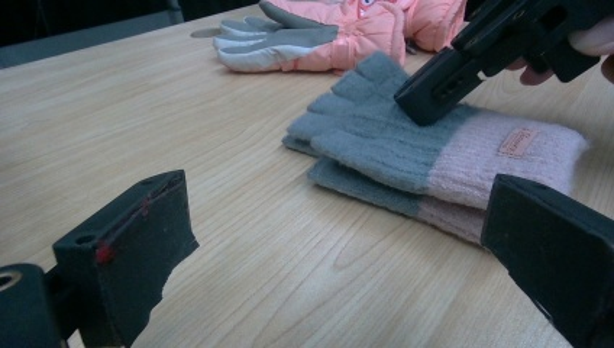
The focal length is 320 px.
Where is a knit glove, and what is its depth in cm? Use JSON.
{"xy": [442, 160], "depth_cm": 15.8}
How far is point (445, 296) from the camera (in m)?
0.133
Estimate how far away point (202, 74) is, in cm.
33.4
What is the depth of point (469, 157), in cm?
15.5
